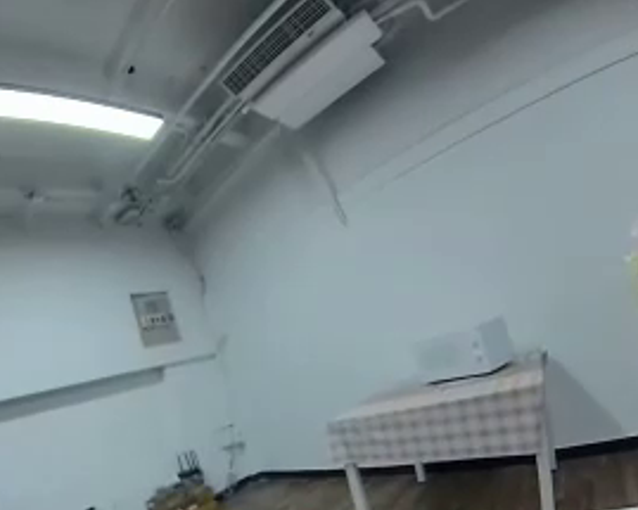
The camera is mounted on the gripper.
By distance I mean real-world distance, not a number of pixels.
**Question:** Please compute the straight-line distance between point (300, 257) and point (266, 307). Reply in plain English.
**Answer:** The 3D distance between point (300, 257) and point (266, 307) comes to 1.8 feet.

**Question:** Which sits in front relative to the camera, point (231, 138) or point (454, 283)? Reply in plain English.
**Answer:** Between point (231, 138) and point (454, 283), the lens is nearest to point (454, 283).

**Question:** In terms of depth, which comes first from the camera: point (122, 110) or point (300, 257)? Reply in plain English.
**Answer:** Between point (122, 110) and point (300, 257), the one more in the foreground is point (122, 110).

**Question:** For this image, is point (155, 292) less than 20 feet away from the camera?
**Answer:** yes

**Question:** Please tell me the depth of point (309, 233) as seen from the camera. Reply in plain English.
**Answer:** The scene depth at point (309, 233) is 10.1 feet.

